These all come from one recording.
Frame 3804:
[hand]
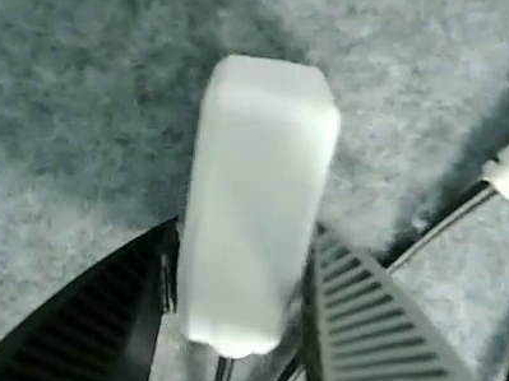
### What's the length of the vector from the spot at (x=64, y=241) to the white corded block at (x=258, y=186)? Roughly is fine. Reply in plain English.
Straight line: 6 cm.

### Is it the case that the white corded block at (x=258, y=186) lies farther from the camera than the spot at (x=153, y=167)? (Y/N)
N

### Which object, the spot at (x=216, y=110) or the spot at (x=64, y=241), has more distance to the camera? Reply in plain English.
The spot at (x=64, y=241) is further.

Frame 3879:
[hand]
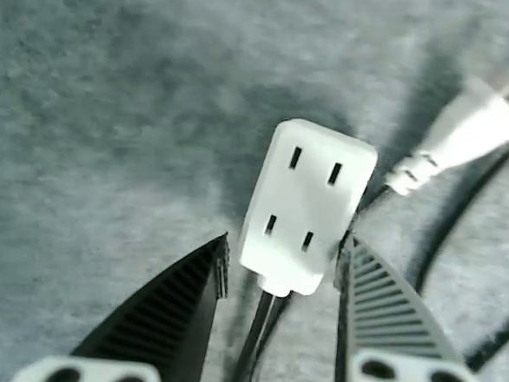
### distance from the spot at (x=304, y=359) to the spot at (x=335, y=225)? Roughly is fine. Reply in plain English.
I'd say 7 cm.

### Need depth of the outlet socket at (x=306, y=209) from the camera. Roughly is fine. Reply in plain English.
12 cm, roughly.

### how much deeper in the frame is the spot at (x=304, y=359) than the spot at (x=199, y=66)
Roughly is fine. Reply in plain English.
About 2 cm.

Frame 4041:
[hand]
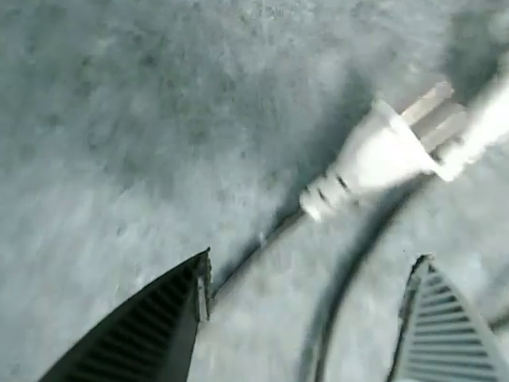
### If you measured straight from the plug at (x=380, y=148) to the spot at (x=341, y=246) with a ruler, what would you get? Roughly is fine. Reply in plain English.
The distance is about 4 cm.

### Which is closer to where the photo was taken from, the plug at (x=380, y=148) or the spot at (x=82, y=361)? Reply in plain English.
That's the spot at (x=82, y=361).

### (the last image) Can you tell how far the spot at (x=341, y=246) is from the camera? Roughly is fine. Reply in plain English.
15 cm from the camera.

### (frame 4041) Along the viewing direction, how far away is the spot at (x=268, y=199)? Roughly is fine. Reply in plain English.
15 cm from the camera.

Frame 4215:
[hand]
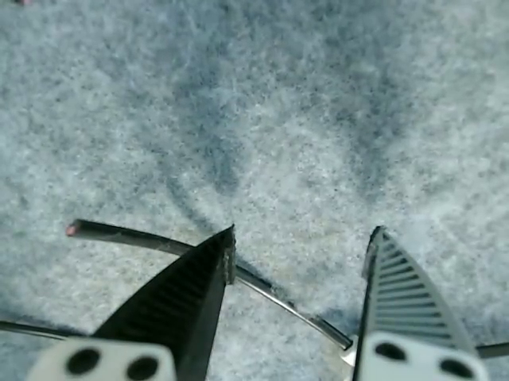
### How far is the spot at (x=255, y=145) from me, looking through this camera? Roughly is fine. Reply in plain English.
That's 14 cm.

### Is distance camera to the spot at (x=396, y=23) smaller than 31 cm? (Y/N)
Y

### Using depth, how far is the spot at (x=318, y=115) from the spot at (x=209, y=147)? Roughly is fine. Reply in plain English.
~4 cm

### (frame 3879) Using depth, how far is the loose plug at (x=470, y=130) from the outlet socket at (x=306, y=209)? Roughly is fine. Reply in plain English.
Somewhere around 6 cm.

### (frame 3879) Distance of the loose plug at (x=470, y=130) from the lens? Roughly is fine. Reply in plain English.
It's about 12 cm away.

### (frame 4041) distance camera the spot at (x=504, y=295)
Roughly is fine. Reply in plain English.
The depth is 16 cm.

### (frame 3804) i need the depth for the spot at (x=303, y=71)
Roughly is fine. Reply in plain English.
Its depth is about 11 cm.

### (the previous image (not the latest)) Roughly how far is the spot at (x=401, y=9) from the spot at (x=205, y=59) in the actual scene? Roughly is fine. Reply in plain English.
About 6 cm.

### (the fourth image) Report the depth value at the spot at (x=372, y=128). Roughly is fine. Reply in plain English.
Maybe 14 cm.

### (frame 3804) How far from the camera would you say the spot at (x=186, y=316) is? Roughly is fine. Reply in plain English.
Around 12 cm.

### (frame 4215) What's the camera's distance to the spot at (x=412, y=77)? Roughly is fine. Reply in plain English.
It's roughly 13 cm from the lens.

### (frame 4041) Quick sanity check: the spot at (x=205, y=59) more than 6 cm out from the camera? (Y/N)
Y

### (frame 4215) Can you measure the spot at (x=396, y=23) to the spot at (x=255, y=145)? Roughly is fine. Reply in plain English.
Looks like 6 cm.

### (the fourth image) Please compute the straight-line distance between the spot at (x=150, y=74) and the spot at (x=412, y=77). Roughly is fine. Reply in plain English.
About 9 cm.

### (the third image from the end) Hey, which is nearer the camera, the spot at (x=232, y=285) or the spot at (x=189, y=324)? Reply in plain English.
The spot at (x=189, y=324) is the nearer one.

